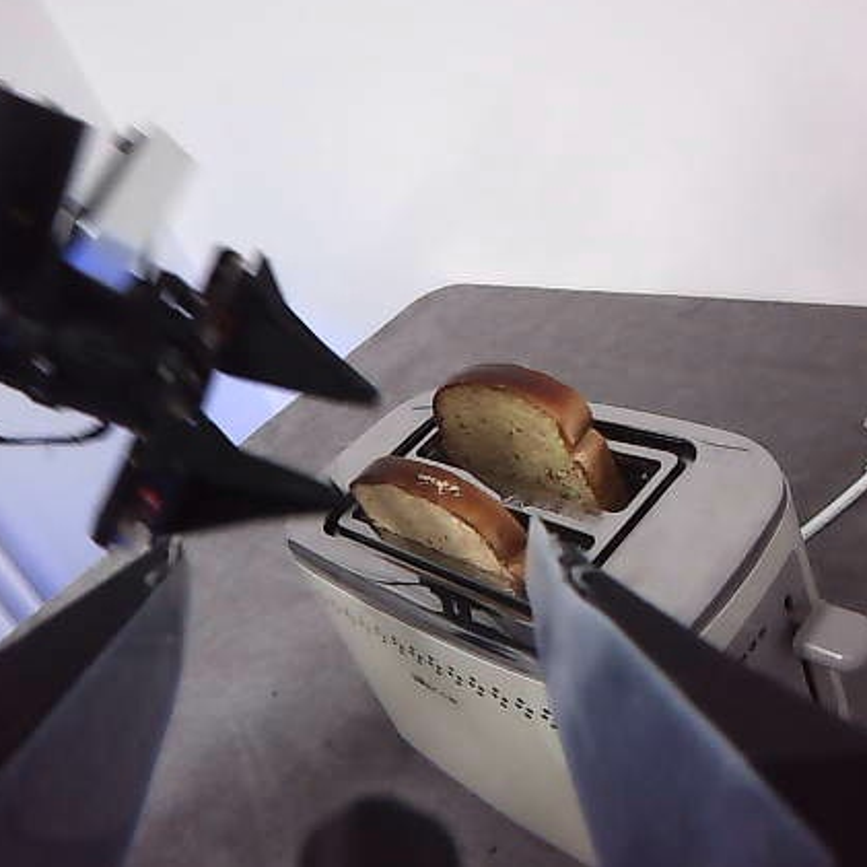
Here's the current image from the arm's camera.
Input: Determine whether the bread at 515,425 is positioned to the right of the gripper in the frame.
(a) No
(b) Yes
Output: (b)
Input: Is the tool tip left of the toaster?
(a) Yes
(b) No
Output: (a)
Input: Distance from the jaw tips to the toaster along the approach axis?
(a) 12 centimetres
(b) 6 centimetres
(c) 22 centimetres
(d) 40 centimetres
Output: (c)
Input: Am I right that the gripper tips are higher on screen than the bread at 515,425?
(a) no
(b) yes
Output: (a)
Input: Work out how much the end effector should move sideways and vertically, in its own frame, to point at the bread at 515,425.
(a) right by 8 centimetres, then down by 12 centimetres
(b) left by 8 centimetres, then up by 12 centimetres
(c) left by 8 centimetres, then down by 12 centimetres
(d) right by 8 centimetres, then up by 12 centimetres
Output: (a)
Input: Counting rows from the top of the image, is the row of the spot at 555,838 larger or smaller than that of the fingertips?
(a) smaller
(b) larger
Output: (b)
